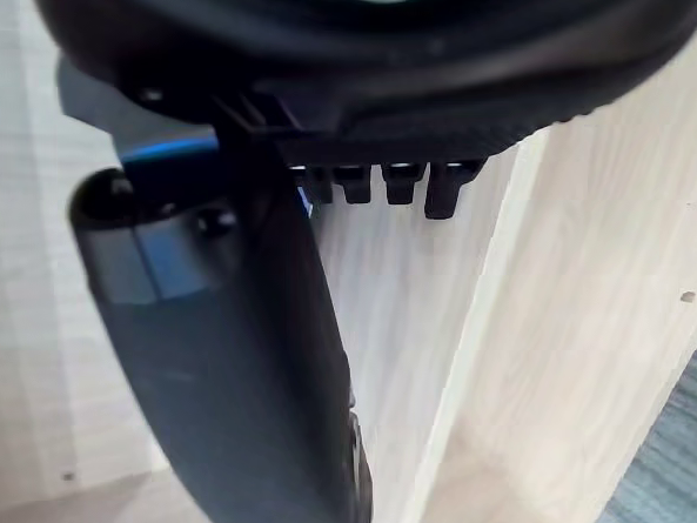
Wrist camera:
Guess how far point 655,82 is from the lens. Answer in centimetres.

40cm

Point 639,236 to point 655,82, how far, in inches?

7in

